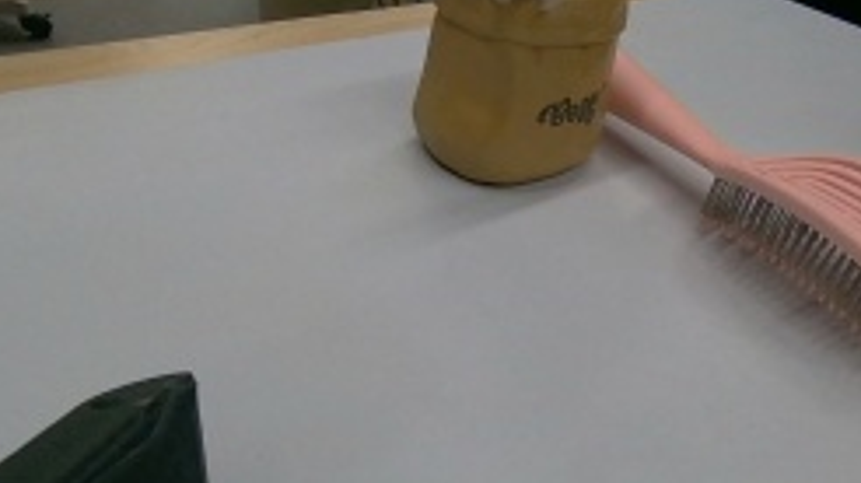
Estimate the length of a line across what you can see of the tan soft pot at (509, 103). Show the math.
Real span ≈ 7.3 cm
Edges: (429, 48), (604, 83)
Span in the image = √((604 - 429)² + (83 - 48)²) = 178 px
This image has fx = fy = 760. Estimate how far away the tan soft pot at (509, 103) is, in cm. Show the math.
Distance from the camera = focal length · real span / span in the image = 760 · 7.3 / 178 = 31.2 cm
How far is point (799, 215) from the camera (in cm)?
26.5
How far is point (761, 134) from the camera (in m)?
0.407
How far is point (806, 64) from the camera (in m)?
0.512
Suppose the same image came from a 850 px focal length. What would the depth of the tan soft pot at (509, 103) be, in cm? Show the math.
Distance from the camera = focal length · real span / span in the image = 850 · 7.3 / 178 = 34.9 cm
